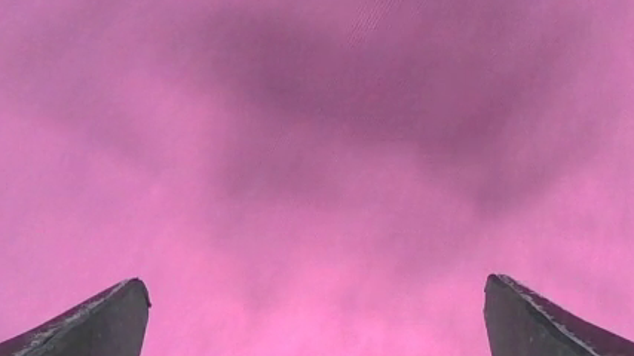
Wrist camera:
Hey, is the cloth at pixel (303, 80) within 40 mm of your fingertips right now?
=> No
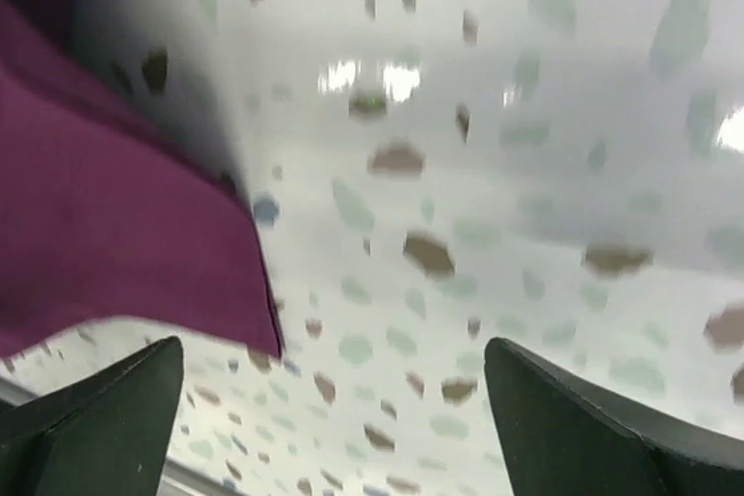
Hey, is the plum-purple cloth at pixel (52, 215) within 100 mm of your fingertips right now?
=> No
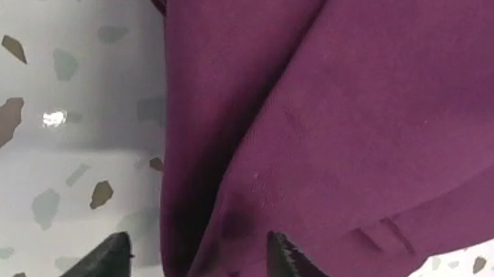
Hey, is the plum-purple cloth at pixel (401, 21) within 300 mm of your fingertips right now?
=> Yes
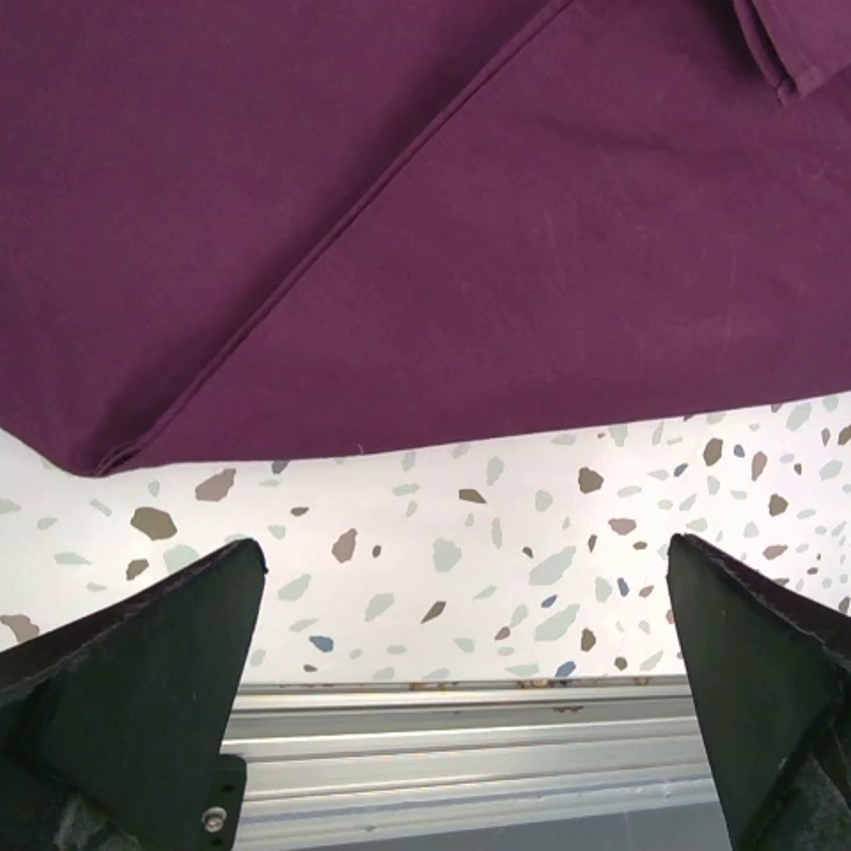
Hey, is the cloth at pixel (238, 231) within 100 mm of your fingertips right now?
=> No
